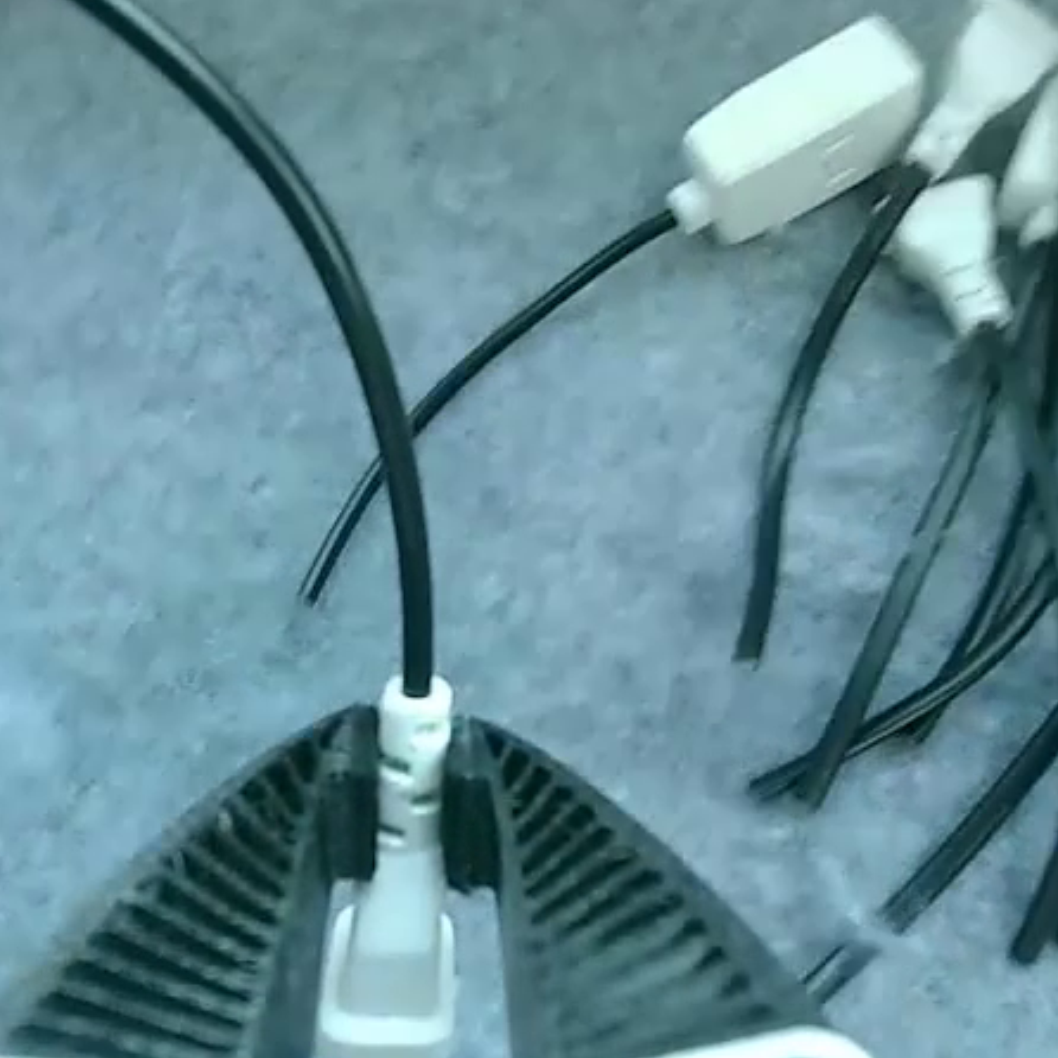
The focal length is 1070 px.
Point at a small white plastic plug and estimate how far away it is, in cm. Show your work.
Position in the image: (947, 238)
Edges: (937, 186), (960, 336)
Size in the image = sqrt((960 - 937)^2 + (336 - 186)^2) = 152 px
Actual size ≈ 3.4 cm
Depth = focal length * actual size / size in the image = 1070 * 3.4 / 152 = 23.9 cm
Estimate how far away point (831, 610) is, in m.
0.22
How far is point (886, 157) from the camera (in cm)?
24.3
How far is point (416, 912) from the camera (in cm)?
12.6
